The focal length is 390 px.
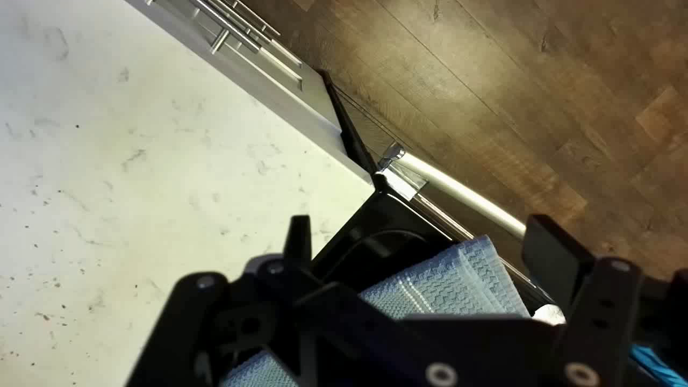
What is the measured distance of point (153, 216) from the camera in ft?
1.170

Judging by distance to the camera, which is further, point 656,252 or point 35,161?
point 656,252

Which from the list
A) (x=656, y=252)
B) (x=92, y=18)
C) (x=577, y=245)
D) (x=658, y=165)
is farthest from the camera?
(x=656, y=252)

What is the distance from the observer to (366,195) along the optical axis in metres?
0.370

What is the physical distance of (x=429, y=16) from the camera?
3.825ft

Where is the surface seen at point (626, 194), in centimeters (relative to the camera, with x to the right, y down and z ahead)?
(106.2, 0.0, 149.3)

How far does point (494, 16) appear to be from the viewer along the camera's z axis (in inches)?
46.67

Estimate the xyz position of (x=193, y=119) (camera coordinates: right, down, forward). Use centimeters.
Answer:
(-12.5, -6.2, 32.5)

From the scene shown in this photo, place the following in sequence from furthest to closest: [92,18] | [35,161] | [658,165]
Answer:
[658,165] > [35,161] > [92,18]

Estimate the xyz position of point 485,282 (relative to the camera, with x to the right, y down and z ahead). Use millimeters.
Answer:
(147, 93, 417)

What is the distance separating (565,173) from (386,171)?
4.095 feet

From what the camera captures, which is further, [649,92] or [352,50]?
[649,92]

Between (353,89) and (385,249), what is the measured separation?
903 millimetres

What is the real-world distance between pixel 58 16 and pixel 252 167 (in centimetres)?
17.4

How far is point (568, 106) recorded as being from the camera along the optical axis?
1.327 m

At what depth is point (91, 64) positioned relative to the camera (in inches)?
11.77

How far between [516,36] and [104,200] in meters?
1.243

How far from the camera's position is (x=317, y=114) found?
22.17 inches

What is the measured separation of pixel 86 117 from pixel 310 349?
12.23 inches

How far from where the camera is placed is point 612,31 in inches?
48.69

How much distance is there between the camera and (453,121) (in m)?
1.305

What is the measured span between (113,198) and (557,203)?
151.3 centimetres

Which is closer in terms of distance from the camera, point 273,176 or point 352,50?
point 273,176
